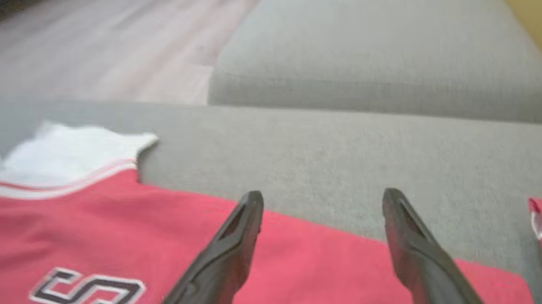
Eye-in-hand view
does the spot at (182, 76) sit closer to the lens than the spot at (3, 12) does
yes
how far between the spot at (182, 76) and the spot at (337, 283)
about 115.8 centimetres
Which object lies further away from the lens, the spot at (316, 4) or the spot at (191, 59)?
the spot at (191, 59)
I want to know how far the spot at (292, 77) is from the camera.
about 46.1 centimetres
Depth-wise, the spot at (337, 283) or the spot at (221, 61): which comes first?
the spot at (337, 283)
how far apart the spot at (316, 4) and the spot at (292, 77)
about 20.9 centimetres
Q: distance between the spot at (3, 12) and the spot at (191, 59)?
about 154.7 centimetres
